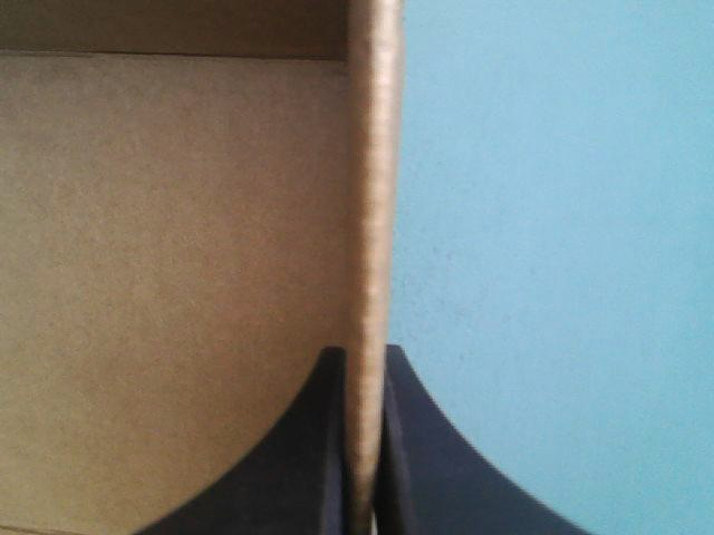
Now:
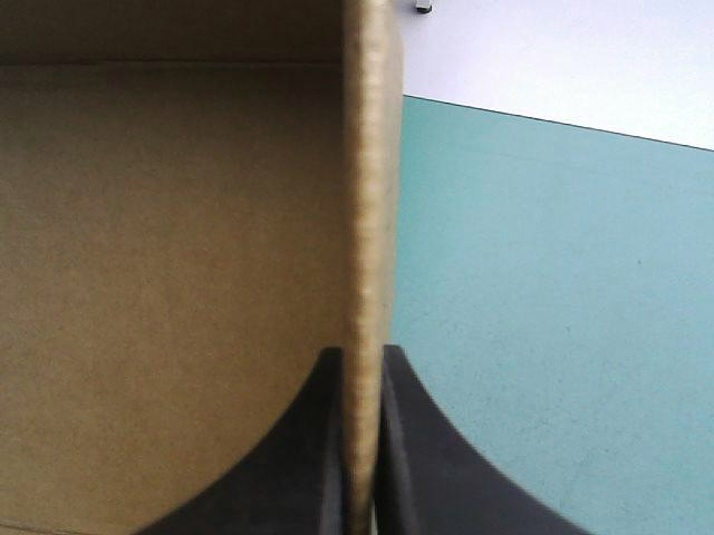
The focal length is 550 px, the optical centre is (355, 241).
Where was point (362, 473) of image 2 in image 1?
moved
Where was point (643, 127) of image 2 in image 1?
out of view
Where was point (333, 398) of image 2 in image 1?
on the gripper
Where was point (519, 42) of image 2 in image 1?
out of view
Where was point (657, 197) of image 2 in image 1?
out of view
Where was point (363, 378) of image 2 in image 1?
moved
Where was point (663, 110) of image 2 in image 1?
out of view
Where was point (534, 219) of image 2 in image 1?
out of view
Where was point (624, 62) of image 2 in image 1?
out of view
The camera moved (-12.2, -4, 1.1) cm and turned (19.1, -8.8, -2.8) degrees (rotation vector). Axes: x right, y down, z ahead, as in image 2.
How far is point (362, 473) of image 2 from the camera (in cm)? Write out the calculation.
In image 1: it moved, so can't triangulate
Estimated depth ~ 8.5 cm
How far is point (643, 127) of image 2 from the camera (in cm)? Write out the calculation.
In image 1: out of view, so can't triangulate
Estimated depth ~ 54.3 cm
